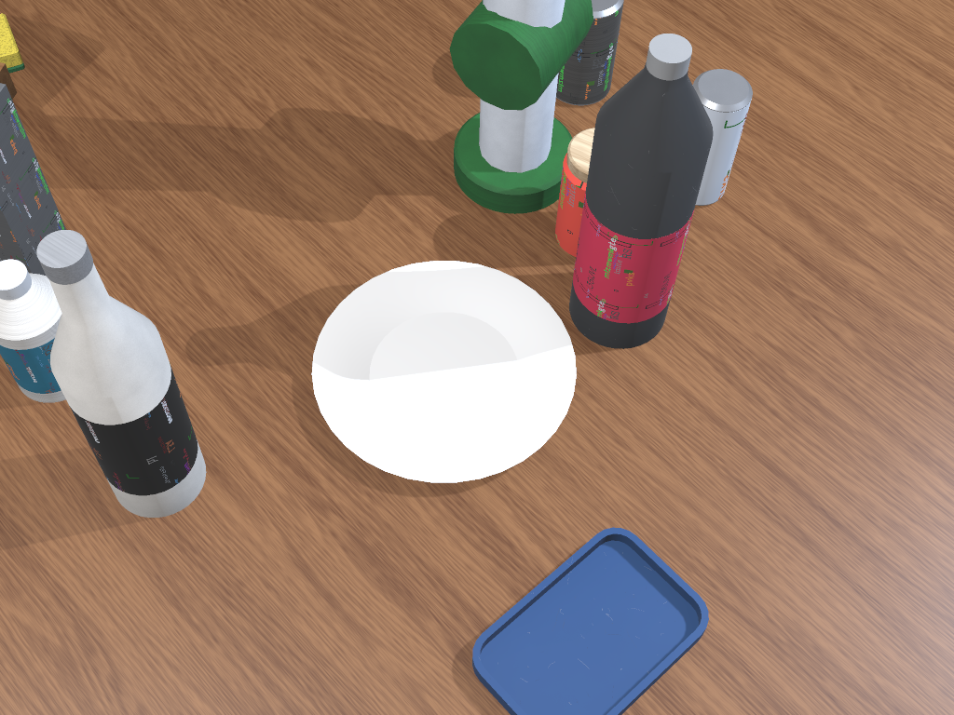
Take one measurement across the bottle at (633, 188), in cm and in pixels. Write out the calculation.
Real size ≈ 8.4 cm
Opposite edges: (587, 176), (694, 204)
Size in pixels = sqrt((694 - 587)^2 + (204 - 176)^2) = 111 px
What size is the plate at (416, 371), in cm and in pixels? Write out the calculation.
Real size ≈ 22.7 cm
Opposite edges: (312, 371), (576, 371)
Size in pixels = 576 - 312 = 264 px
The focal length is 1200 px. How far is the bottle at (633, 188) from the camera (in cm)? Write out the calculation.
Depth = focal length * real size / size in pixels = 1200 * 8.4 / 111 = 90.8 cm
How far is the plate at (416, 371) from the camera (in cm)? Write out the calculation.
Depth = focal length * real size / size in pixels = 1200 * 22.7 / 264 = 103.2 cm
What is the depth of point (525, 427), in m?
1.009
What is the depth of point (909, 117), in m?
1.233
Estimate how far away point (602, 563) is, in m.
0.953
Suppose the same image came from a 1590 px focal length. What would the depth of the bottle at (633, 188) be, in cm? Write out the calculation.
Depth = focal length * real size / size in pixels = 1590 * 8.4 / 111 = 120.3 cm
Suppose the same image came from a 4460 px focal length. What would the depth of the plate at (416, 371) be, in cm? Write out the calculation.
Depth = focal length * real size / size in pixels = 4460 * 22.7 / 264 = 383.5 cm
